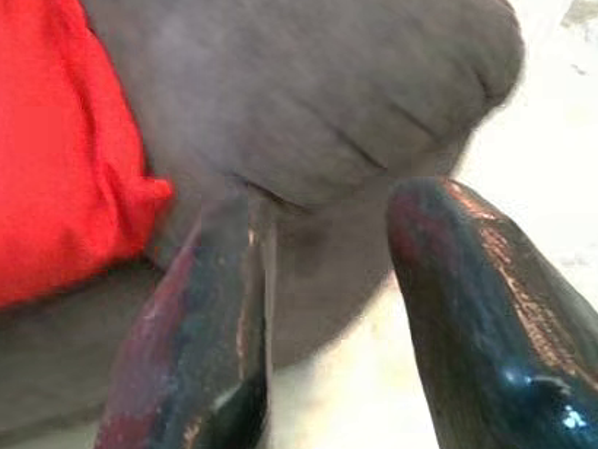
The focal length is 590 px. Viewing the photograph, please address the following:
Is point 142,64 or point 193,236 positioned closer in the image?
point 193,236

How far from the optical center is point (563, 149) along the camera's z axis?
1.019 metres

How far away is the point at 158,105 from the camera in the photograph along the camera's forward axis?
1.133 ft

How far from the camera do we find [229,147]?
13.14 inches

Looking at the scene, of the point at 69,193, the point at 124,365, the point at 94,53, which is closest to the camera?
the point at 124,365

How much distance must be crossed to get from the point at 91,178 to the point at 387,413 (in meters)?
0.554

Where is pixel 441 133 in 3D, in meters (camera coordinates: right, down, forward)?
(0.084, -0.054, 0.359)

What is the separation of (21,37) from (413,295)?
0.337 m

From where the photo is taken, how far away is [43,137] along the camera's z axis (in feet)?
1.041

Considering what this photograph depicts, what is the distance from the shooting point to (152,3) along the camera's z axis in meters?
0.371

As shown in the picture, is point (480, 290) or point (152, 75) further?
point (152, 75)

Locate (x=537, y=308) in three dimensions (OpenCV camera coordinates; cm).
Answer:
(2.5, 0.9, 6.4)

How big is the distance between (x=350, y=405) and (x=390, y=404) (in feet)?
0.165

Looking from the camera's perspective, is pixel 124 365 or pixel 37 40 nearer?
pixel 124 365

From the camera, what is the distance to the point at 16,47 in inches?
13.20

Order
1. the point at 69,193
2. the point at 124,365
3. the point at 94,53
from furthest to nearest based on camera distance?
the point at 94,53, the point at 69,193, the point at 124,365

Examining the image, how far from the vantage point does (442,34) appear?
0.337 m

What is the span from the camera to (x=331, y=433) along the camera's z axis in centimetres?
73.7

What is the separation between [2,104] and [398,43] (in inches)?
8.72

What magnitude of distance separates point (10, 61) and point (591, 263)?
2.766ft

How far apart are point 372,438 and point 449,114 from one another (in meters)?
0.506

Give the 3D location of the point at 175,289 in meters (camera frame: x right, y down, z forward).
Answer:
(-0.014, 0.007, 0.068)

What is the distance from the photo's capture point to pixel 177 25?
13.97 inches
